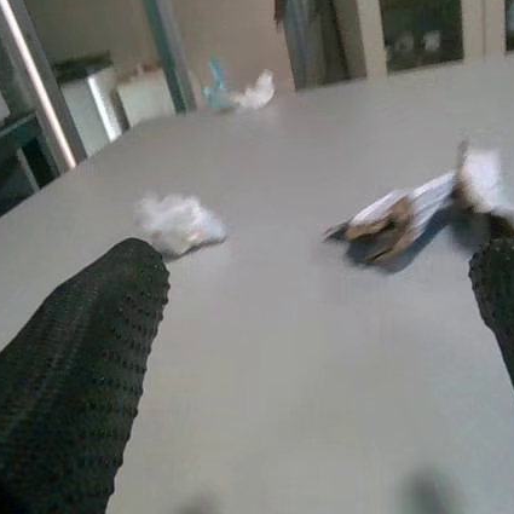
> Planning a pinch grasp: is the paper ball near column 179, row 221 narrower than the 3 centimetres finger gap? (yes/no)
no
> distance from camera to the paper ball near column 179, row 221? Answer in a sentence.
From where the picture was taken, the paper ball near column 179, row 221 is about 36.6 centimetres away.
